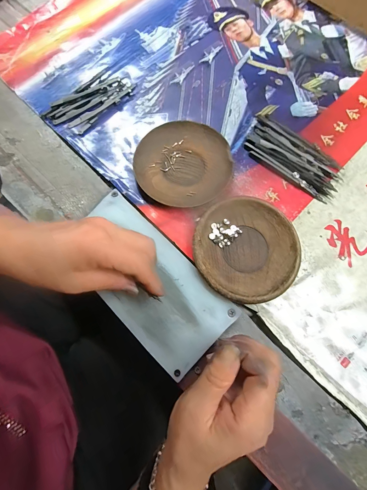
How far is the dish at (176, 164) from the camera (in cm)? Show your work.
Edges: (132, 164), (233, 164)
Actual size: about 12.2 cm
Apparent size = 233 - 132 = 101 px
Focal length: about 250 px
Distance = focal length * actual size / apparent size = 250 * 12.2 / 101 = 30.2 cm
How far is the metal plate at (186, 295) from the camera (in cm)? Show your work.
Edges: (88, 215), (217, 340)
Actual size: about 19.2 cm
Apparent size = sqrt((217 - 88)^2 + (340 - 215)^2) = 180 px
Distance = focal length * actual size / apparent size = 250 * 19.2 / 180 = 26.7 cm
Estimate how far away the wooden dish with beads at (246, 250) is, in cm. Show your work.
Edges: (192, 249), (301, 249)
Actual size: about 11.7 cm
Apparent size = 301 - 192 = 109 px
Distance = focal length * actual size / apparent size = 250 * 11.7 / 109 = 26.8 cm
